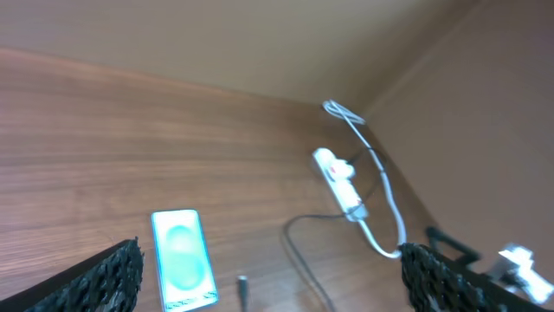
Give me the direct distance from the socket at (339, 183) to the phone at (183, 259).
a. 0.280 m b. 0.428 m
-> b. 0.428 m
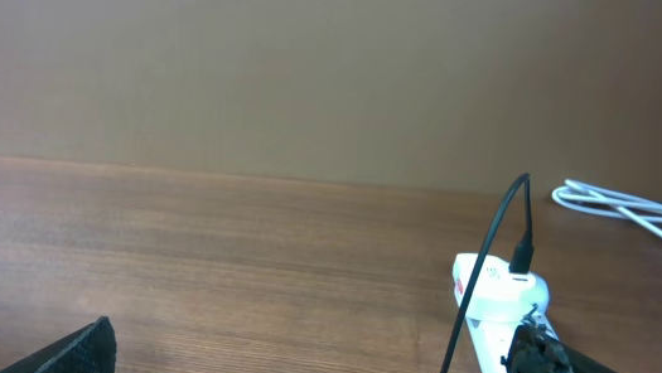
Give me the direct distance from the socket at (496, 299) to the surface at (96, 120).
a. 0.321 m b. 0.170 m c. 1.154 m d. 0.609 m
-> d. 0.609 m
